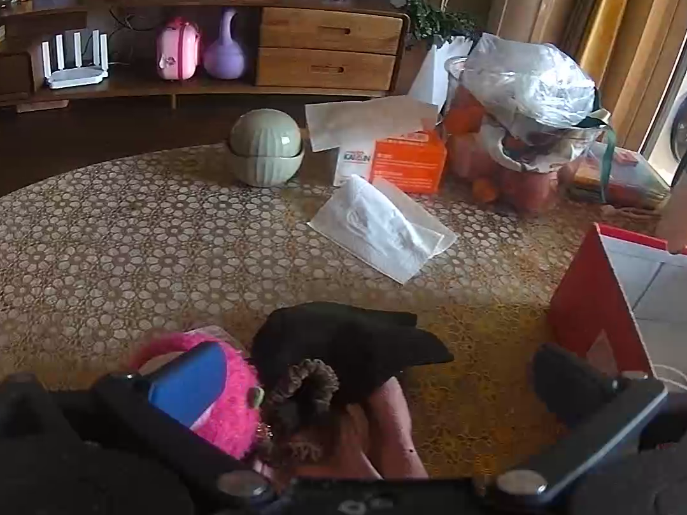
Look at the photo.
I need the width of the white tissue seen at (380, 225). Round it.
Around 12 cm.

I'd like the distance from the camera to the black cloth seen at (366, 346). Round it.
Around 31 cm.

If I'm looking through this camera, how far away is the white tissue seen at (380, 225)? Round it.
Around 49 cm.

